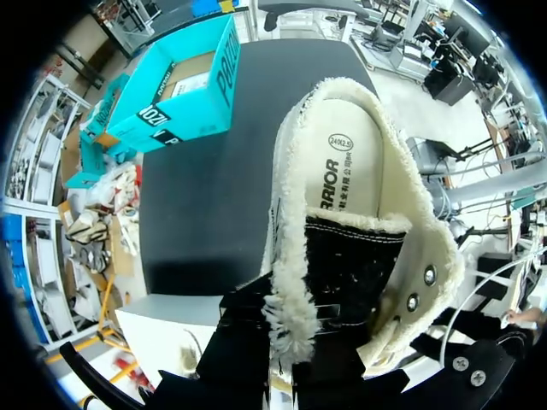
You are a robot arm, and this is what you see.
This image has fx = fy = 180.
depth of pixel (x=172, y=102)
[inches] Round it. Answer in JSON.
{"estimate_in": 9}
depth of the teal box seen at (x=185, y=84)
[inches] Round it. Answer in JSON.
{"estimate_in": 16}
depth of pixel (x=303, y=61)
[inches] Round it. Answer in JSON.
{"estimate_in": 16}
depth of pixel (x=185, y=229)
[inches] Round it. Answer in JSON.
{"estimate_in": 14}
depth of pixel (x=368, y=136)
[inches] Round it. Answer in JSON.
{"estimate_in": 5}
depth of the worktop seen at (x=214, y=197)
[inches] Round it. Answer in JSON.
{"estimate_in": 14}
